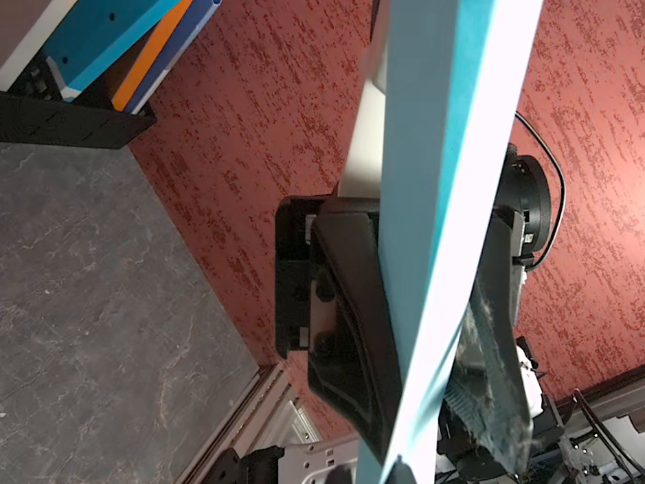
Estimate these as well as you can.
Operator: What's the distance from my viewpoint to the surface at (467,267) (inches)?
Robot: Somewhere near 3.8 in.
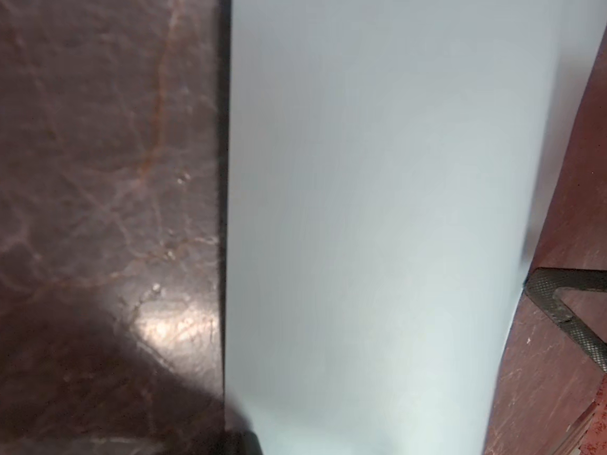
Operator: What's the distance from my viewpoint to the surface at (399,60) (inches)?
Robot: Somewhere near 3.3 in.
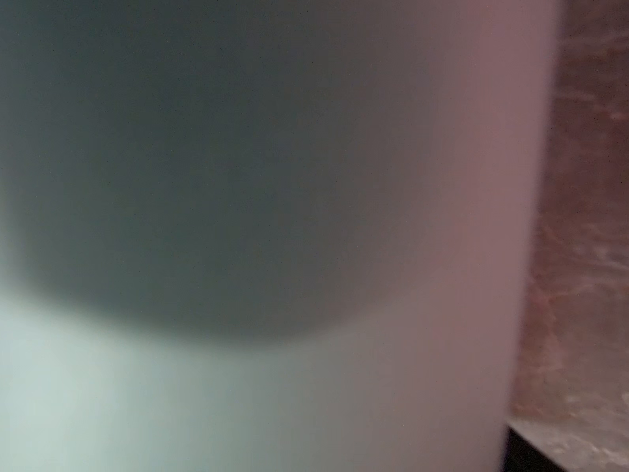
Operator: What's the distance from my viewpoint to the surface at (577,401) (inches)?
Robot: Somewhere near 4.0 in.
